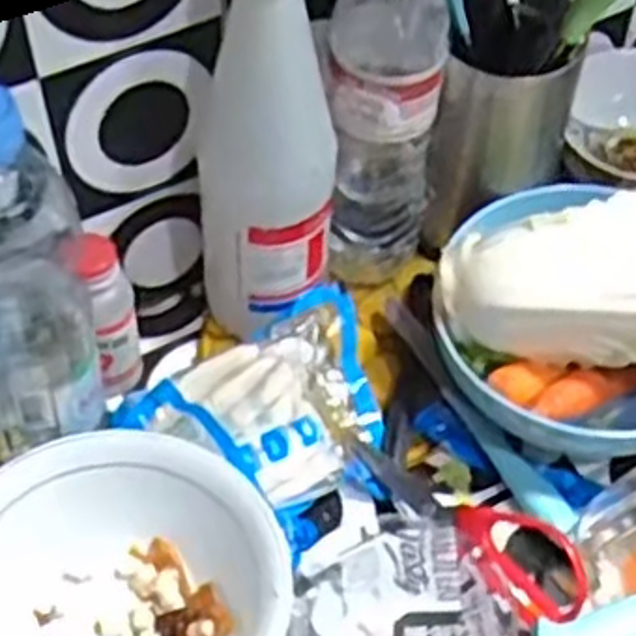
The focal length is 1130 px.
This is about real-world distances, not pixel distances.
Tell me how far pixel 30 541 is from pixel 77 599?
40mm

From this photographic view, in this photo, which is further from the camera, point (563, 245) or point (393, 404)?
point (393, 404)

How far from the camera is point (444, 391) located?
0.635 meters

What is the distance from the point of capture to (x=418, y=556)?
55.9 centimetres

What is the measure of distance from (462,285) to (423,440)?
3.87 inches

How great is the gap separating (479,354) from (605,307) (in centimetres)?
8.6

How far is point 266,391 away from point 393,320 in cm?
9.2

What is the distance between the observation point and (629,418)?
0.633m

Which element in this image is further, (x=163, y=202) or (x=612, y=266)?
(x=163, y=202)

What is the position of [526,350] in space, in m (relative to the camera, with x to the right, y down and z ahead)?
(0.112, 0.018, 0.603)

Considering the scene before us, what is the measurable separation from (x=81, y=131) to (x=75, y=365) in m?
0.117

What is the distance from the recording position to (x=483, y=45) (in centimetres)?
63.3

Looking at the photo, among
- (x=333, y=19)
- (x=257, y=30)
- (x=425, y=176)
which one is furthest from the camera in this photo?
(x=425, y=176)

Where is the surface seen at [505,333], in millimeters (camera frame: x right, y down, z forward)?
(99, 8, 596)

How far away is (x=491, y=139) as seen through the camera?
2.103 ft

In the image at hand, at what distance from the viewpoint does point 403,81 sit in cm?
57.6

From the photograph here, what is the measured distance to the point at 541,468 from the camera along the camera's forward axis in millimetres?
626

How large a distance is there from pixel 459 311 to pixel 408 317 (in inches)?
2.40

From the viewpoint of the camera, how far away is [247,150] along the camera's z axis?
567 mm

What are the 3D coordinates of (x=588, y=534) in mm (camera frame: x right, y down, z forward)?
(135, 108, 555)

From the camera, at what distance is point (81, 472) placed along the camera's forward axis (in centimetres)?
58.3

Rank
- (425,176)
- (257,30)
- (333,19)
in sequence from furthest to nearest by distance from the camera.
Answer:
1. (425,176)
2. (333,19)
3. (257,30)
